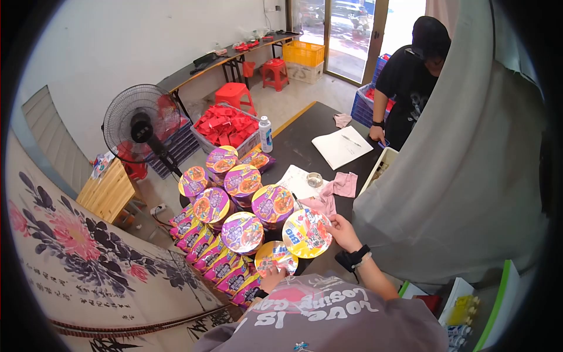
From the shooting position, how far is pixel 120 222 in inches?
44.60

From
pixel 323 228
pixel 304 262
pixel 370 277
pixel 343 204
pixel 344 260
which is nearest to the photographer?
pixel 370 277

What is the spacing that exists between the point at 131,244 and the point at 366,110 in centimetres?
232.6

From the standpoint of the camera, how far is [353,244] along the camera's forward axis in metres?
0.412

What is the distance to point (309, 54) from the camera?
2.279 metres

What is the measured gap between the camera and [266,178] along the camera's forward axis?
0.849 metres

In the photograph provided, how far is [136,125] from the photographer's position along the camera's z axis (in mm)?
667

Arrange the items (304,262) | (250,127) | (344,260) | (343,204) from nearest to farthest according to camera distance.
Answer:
(344,260)
(304,262)
(343,204)
(250,127)

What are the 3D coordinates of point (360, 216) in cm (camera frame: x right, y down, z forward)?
(35.8, 19.8, 73.6)

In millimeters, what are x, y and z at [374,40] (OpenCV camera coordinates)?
(1292, -1803, 1719)

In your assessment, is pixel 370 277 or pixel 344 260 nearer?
pixel 370 277

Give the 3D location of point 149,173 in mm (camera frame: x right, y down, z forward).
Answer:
(-1543, 10, 1717)

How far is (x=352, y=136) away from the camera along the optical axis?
0.972m

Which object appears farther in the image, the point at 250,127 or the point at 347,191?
the point at 250,127

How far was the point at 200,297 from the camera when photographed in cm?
72.1

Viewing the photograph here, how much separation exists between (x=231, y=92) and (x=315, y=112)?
42.44 inches

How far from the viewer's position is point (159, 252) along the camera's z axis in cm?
74.7

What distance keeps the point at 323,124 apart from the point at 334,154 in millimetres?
230

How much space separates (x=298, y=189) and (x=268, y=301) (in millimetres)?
568

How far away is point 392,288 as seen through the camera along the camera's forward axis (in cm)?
32.0

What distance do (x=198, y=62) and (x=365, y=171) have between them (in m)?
2.199

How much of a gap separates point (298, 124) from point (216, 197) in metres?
0.669
